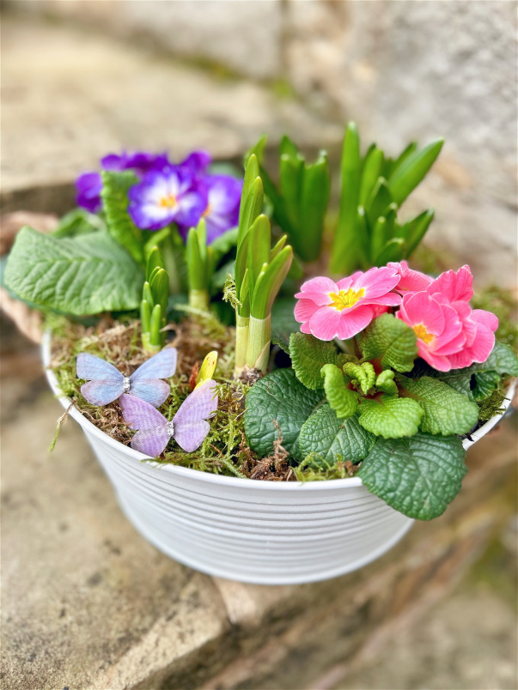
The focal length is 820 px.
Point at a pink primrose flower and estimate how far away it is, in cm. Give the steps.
Pixel: (345, 302)
Opposite edges: (297, 320), (399, 281)
Size in the image = sqrt((399 - 297)^2 + (320 - 281)^2) = 109 px
Actual size ≈ 4.5 cm
Depth = focal length * actual size / size in the image = 820 * 4.5 / 109 = 33.9 cm
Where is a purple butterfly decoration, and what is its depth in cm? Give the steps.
Pixel: (132, 384)
Opposite edges: (79, 378), (173, 373)
Size in the image = sqrt((173 - 79)^2 + (378 - 373)^2) = 94 px
Actual size ≈ 4.1 cm
Depth = focal length * actual size / size in the image = 820 * 4.1 / 94 = 35.8 cm
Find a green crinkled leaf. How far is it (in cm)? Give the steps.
Pixel: (416, 473)
Opposite edges: (357, 475), (466, 471)
Size in the image = sqrt((466 - 357)^2 + (475 - 471)^2) = 109 px
Actual size ≈ 4.4 cm
Depth = focal length * actual size / size in the image = 820 * 4.4 / 109 = 33.1 cm
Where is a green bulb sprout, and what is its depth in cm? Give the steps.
Pixel: (154, 302)
Opposite edges: (152, 351), (156, 246)
Size in the image = sqrt((156 - 152)^2 + (351 - 246)^2) = 105 px
Actual size ≈ 4.7 cm
Depth = focal length * actual size / size in the image = 820 * 4.7 / 105 = 36.7 cm
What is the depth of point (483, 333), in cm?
33.4
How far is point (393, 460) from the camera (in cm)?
33.6
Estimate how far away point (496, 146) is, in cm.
45.0
